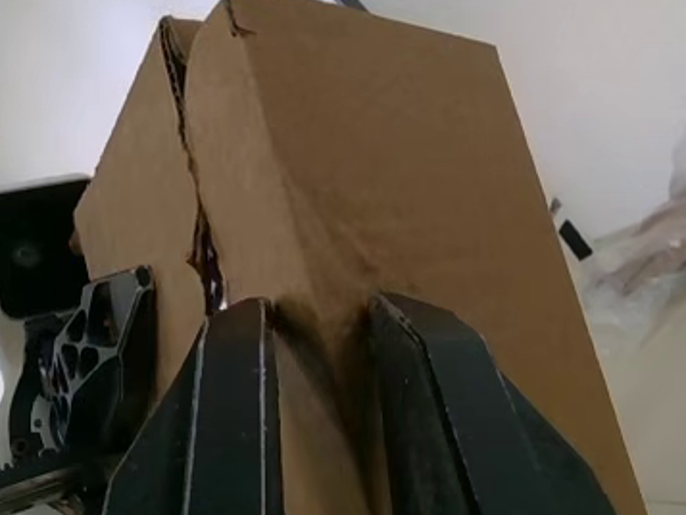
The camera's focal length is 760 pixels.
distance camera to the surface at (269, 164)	10 centimetres
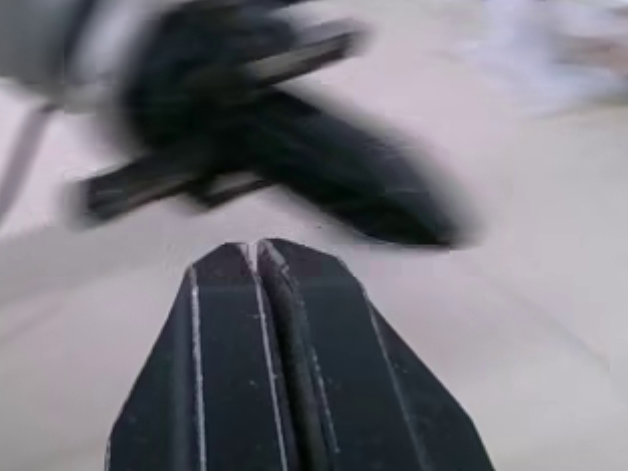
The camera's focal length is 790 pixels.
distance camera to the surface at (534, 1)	79 centimetres
